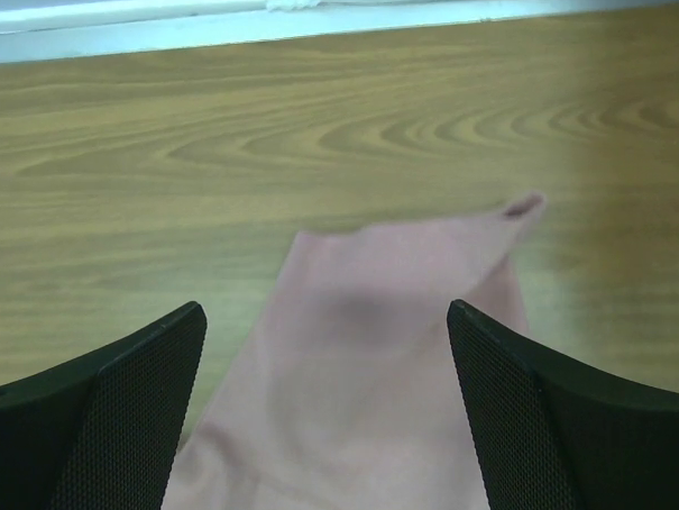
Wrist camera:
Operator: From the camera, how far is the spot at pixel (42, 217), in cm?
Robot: 26.7 cm
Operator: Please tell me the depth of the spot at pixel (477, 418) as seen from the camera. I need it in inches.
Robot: 4.7 in
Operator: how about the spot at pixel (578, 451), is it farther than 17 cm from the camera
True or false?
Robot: false
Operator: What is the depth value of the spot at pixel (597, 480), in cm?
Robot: 6.3 cm
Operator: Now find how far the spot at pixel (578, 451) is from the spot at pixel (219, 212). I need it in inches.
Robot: 8.7 in
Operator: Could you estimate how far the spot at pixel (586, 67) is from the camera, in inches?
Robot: 9.4 in
